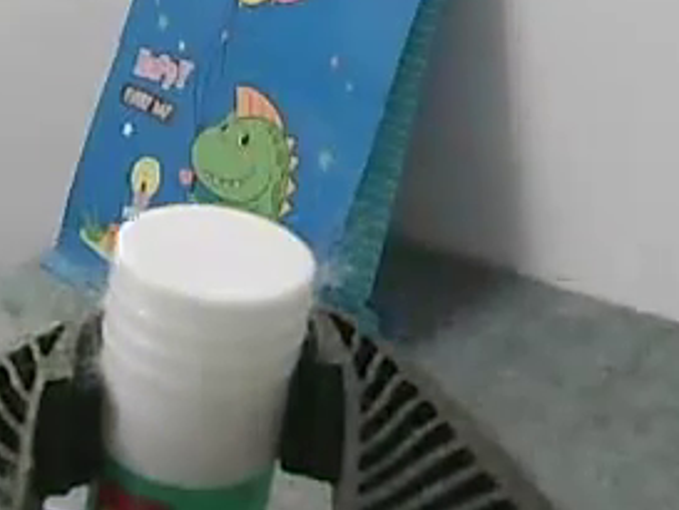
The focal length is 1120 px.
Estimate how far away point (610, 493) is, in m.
0.402
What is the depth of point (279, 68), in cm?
52.1
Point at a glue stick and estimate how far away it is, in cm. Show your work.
Location: (207, 289)
Edge pixels: (104, 455), (268, 485)
Apparent size = √((268 - 104)² + (485 - 455)²) = 167 px
Real size ≈ 1.7 cm
Distance = focal length · real size / apparent size = 1120 · 1.7 / 167 = 11.4 cm
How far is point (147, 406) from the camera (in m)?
0.111
